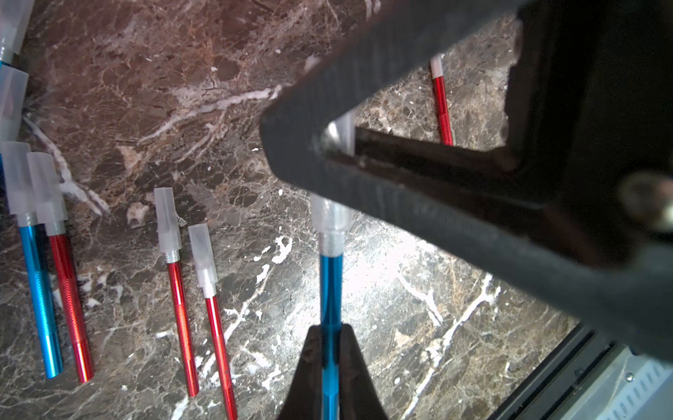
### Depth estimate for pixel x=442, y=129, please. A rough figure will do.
19 cm

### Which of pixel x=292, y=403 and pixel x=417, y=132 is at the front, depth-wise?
pixel x=292, y=403

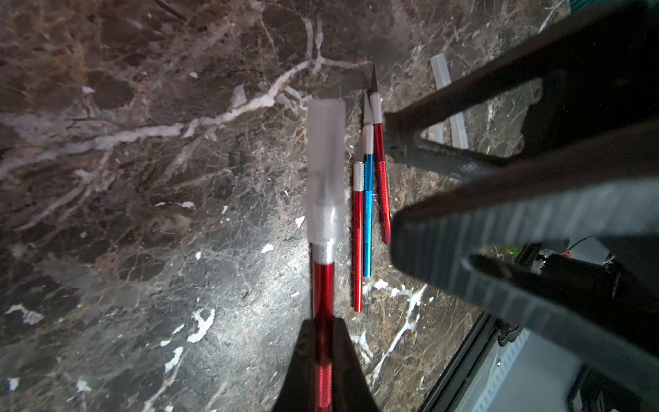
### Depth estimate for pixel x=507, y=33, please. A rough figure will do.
26 cm

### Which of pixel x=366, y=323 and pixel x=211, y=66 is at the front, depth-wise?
pixel x=211, y=66

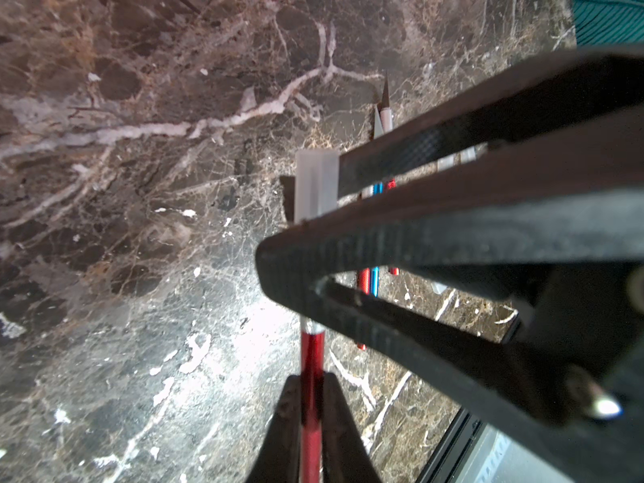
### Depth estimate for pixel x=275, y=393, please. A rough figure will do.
18 cm

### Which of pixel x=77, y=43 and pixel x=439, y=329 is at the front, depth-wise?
pixel x=439, y=329

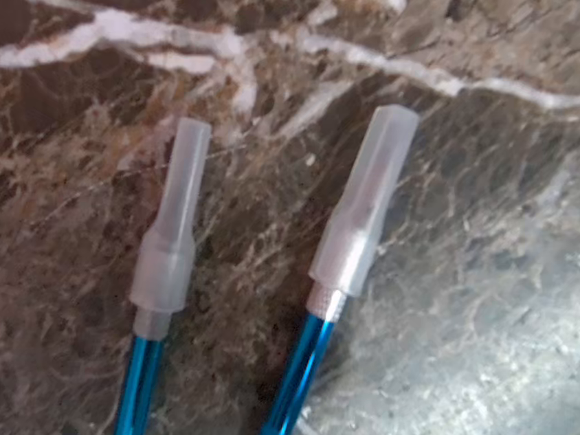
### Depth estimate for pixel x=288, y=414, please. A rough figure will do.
12 cm

